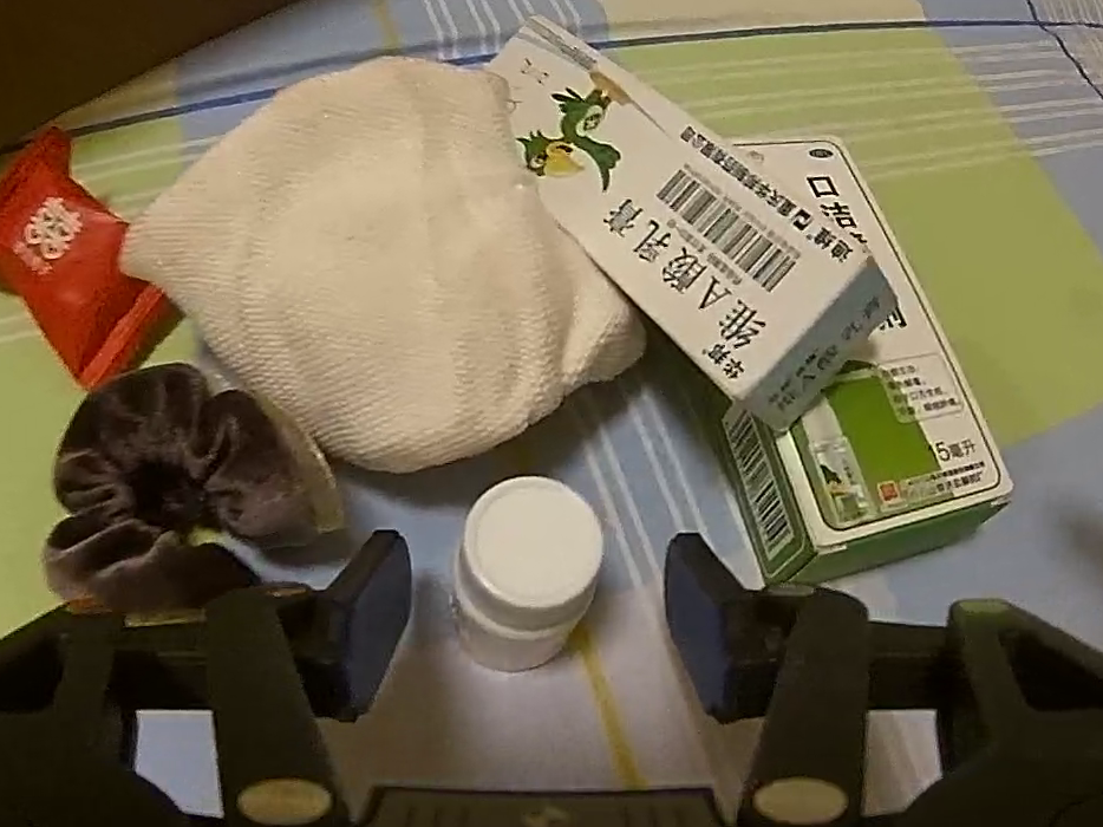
If the image were flipped horizontally, which would be further left, the red candy packet at [53, 253] or the small white bottle at [527, 583]?
The small white bottle.
Is the part of the white knitted cloth at [377, 272] lost if only the right half of the frame is kept?
Yes.
In image terms, which way, right or left, should the gripper shift to go from the small white bottle at [527, 583] over to the dark velvet scrunchie?
Left.
If the image were displayed upside down on a monitor, which of the dark velvet scrunchie or the red candy packet at [53, 253] would a viewer see further down the screen?
The red candy packet.
Is the dark velvet scrunchie neither right of the centre nor in the exact middle of the photo?
Yes.
